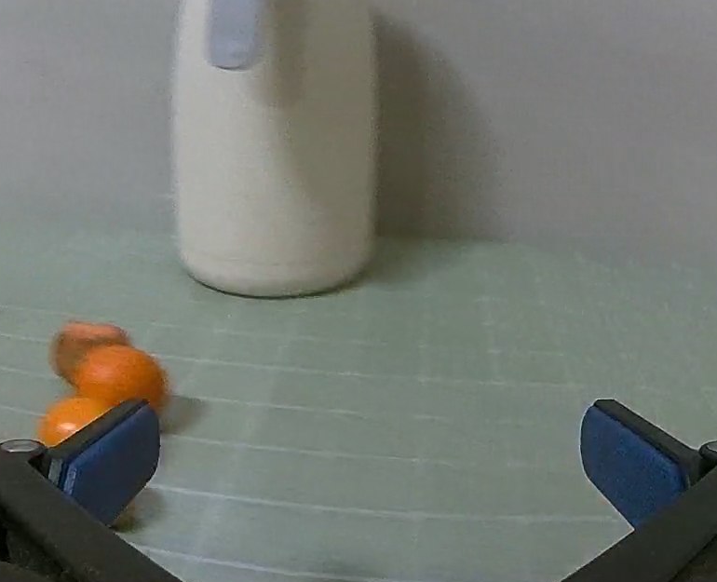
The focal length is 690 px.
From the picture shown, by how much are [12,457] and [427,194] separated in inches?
18.48

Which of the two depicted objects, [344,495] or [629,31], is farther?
[629,31]

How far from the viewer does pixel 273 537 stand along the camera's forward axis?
9.10 inches

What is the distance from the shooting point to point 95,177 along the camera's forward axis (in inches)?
22.34

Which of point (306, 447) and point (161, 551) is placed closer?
point (161, 551)

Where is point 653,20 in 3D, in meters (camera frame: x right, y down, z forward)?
(0.225, -0.202, 0.465)

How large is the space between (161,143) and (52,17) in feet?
0.50

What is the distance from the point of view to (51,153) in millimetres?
565

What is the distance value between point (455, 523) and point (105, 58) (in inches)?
18.45

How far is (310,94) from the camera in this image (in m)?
0.37

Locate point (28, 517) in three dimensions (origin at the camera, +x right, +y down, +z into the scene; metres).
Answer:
(-0.039, 0.028, 0.073)

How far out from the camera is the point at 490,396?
0.32 metres

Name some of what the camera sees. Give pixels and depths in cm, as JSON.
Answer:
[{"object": "oranges", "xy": [114, 373], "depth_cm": 26.8}]

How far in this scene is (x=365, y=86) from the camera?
400 millimetres

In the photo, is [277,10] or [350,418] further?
[277,10]

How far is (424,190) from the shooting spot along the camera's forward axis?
0.54 meters

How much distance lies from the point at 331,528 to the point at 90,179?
1.438ft

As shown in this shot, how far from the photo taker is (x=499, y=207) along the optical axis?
1.746ft
